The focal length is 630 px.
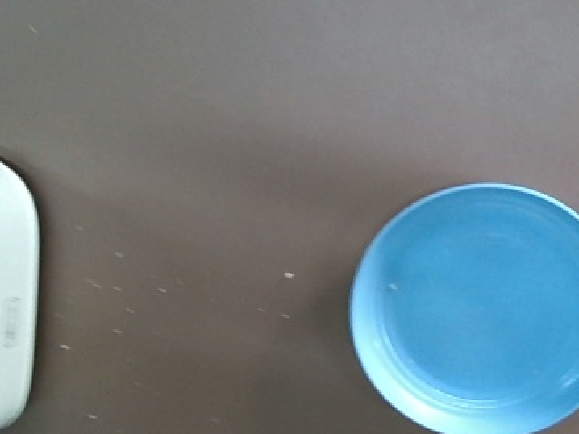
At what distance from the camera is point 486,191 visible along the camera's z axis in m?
0.427

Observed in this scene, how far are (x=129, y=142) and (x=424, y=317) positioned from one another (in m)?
0.259

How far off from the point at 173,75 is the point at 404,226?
20.1 centimetres

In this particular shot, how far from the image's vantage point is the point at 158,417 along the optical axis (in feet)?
1.758

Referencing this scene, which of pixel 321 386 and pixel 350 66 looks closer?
pixel 350 66

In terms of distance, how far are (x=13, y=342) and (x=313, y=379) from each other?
23.0cm

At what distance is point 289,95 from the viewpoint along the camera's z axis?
1.515ft

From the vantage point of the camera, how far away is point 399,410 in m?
0.463

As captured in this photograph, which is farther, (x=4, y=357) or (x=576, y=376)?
(x=4, y=357)

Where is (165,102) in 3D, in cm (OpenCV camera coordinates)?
(-9.0, -8.4, 48.1)

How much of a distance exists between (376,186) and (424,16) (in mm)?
124

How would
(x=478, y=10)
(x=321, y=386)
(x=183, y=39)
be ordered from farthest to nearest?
1. (x=321, y=386)
2. (x=183, y=39)
3. (x=478, y=10)

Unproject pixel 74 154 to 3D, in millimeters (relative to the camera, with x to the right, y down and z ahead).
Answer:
(-161, -47, 503)

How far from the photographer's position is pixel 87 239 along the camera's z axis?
0.516m

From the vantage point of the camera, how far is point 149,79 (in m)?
0.480

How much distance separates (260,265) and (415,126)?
0.159 metres

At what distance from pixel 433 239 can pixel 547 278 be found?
0.295 feet

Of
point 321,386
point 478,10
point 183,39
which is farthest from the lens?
point 321,386

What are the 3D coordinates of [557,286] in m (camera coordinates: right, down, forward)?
(0.198, 0.051, 0.439)

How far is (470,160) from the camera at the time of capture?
44.4cm

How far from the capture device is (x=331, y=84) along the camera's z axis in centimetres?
45.4

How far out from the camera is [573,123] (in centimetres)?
42.4

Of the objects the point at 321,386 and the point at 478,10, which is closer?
the point at 478,10
